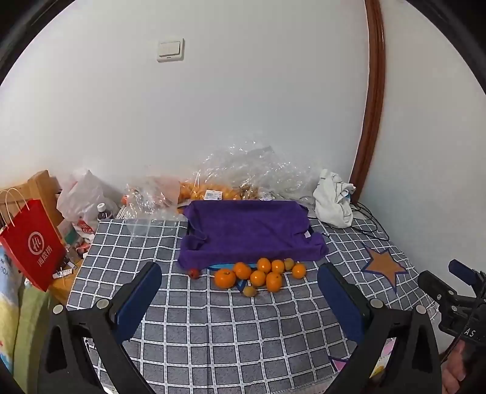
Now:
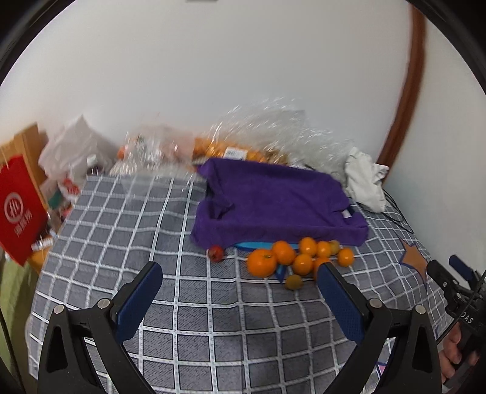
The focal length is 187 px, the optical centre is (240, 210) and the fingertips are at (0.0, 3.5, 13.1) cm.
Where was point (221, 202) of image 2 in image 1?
[198, 237]
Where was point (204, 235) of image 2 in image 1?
[185, 261]
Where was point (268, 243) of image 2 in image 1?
[233, 264]
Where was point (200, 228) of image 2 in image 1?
[183, 257]
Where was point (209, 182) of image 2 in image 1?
[190, 222]
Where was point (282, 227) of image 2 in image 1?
[248, 252]
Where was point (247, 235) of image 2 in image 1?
[216, 260]
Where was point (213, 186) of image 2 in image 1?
[193, 224]
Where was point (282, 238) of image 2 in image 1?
[242, 260]
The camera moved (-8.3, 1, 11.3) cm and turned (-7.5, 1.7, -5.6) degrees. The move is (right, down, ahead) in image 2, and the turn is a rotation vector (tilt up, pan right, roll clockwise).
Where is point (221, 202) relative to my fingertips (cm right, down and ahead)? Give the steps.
Match in image 1: (198, 237)
Lens distortion: small
Without the rotation = (198, 237) rotated by (7.5, -1.7, 5.6) degrees = (191, 208)
Shift in x = 191 - 221 = -30 px
Pixels from centre = 191 - 240 = -49 px
Depth = (focal length * move right - pixels from centre * move ahead) / shift = (187 * (-8.3) - (-49) * 11.3) / (-30) = (-1552.1 - (-553.7)) / (-30) = -998.4 / (-30) = 33.3 cm
Right of the camera = (x - centre x) * depth / focal length = (221 - 240) * 33.3 / 187 = -3.4 cm
Down from the camera = (y - centre y) * depth / focal length = (202 - 210) * 33.3 / 187 = -1.4 cm
From the fingertips = (right, down, depth) - fingertips = (-3.4, -1.4, 33.3) - (0.0, 3.5, 13.1) = (-3.4, -4.9, 20.2) cm
Between the fingers? no
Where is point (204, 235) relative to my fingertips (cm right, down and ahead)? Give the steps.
Match in image 1: (185, 261)
Lens distortion: too large to triangulate
Estimated depth: about 27.6 cm
Right of the camera = (x - centre x) * depth / focal length = (204 - 240) * 27.6 / 187 = -5.3 cm
Down from the camera = (y - centre y) * depth / focal length = (235 - 210) * 27.6 / 187 = 3.7 cm
From the fingertips = (right, down, depth) - fingertips = (-5.3, 3.7, 27.6) - (0.0, 3.5, 13.1) = (-5.3, 0.2, 14.5) cm
Between the fingers? no
